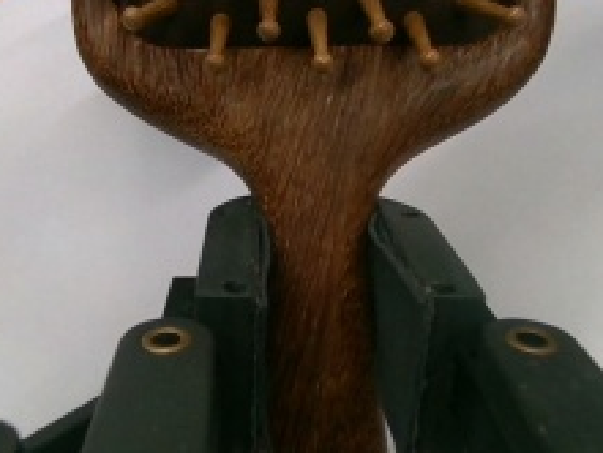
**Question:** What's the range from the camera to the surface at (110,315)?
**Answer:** About 20.3 centimeters.

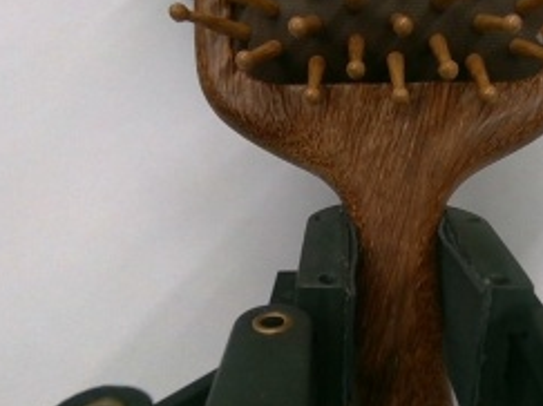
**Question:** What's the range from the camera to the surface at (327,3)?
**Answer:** About 8.0 centimeters.

